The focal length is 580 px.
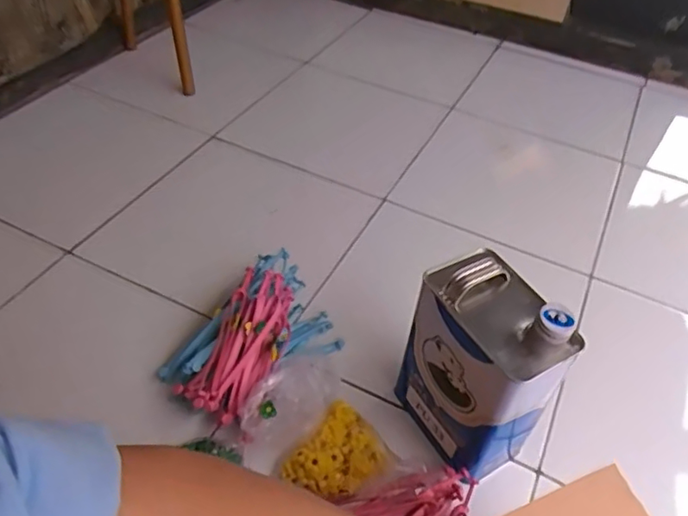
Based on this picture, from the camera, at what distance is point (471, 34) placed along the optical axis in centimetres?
150.4

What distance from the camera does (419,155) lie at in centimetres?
117.9

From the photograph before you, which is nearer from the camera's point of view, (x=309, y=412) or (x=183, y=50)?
(x=309, y=412)

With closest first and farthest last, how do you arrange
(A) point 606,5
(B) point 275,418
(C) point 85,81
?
(B) point 275,418, (C) point 85,81, (A) point 606,5

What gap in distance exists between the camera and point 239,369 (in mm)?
740

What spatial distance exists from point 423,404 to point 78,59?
40.37 inches

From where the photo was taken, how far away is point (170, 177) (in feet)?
3.615

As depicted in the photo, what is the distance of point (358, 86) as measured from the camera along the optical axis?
1.300 meters

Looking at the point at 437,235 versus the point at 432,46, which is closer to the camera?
the point at 437,235

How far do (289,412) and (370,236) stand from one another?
1.288ft

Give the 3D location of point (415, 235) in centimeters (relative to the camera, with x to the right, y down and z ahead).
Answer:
(13.4, -4.1, 107.2)

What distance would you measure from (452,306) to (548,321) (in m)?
0.101

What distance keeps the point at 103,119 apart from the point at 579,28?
1.164 meters

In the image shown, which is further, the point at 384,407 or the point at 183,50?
the point at 183,50

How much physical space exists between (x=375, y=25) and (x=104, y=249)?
967mm

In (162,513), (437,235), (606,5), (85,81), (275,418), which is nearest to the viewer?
(162,513)

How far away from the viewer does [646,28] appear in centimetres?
141.6

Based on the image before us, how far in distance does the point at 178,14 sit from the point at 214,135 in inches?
12.11

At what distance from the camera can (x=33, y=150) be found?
1.080 metres

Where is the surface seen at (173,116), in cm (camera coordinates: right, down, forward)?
(-35.0, -28.9, 118.7)

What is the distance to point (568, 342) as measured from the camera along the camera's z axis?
0.585 metres

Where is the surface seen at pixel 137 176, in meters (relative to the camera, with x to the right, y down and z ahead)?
(-0.391, -0.154, 1.099)

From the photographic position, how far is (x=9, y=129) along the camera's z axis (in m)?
1.077
